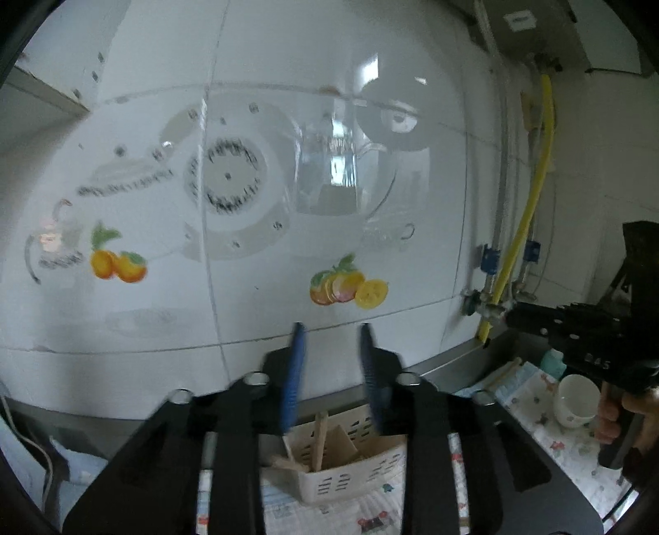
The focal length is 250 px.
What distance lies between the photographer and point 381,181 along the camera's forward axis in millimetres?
259

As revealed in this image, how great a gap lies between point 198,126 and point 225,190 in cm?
6.5

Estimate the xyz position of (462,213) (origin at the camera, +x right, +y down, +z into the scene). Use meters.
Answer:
(0.188, -0.075, 0.326)

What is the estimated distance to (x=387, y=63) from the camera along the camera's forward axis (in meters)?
0.22

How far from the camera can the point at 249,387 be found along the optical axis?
77 millimetres

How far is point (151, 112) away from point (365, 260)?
266 mm

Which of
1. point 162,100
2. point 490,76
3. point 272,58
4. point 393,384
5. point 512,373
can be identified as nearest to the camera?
point 393,384

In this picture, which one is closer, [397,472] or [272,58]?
[272,58]

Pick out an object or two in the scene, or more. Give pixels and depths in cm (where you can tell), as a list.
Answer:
- pale slotted utensil basket (350, 473): 19.5 cm
- white cup (574, 401)

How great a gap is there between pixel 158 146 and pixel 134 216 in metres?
0.06

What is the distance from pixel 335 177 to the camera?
0.24m

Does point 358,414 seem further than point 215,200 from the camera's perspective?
Yes

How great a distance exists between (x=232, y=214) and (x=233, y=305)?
0.09m

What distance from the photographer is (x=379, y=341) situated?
0.32 meters

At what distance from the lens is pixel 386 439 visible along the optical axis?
27.1cm

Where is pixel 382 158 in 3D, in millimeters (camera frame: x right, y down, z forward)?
(54, -115, 252)

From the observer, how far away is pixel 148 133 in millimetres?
154

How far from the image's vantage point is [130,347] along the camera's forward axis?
0.19 metres
